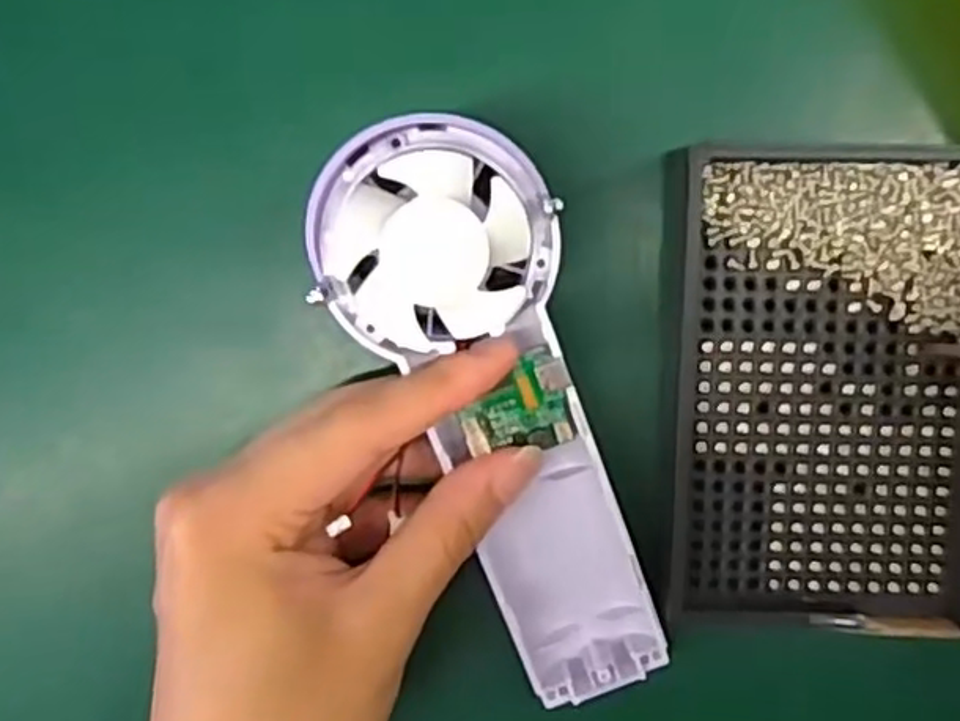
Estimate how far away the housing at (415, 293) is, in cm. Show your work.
Edge pixels: (403, 115), (546, 709)
Actual span ~ 17.0 cm
Span in pixels = sqrt((546 - 403)**2 + (709 - 115)**2) = 611 px
Focal length ~ 920 px
Depth = focal length * actual span / span in pixels = 920 * 17.0 / 611 = 25.6 cm
